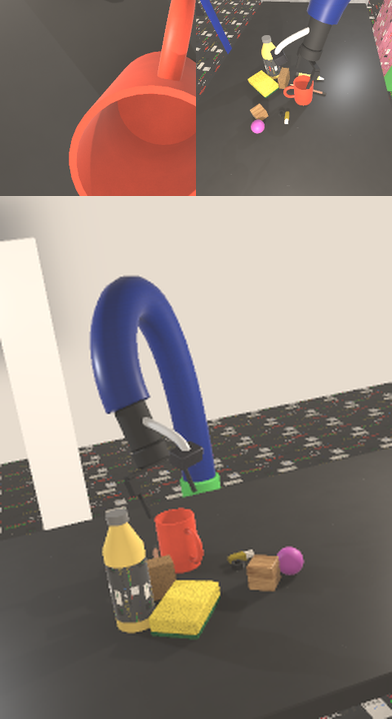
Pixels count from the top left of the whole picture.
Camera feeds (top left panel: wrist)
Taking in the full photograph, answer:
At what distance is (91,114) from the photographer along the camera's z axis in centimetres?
11.5

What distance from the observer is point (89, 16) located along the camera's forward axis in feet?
0.635

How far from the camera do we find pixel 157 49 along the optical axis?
7.41 inches

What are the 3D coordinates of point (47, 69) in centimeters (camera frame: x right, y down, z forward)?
(-3.3, -1.9, 21.1)

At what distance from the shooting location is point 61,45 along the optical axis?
203mm

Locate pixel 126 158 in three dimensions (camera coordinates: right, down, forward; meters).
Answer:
(0.016, 0.034, 0.173)

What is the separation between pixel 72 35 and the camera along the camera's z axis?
7.86 inches

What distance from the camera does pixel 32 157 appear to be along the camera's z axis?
0.767 feet

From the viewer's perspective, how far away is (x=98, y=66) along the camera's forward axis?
0.661 feet

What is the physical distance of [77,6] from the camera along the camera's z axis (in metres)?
0.194

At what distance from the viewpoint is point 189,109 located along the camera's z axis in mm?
190
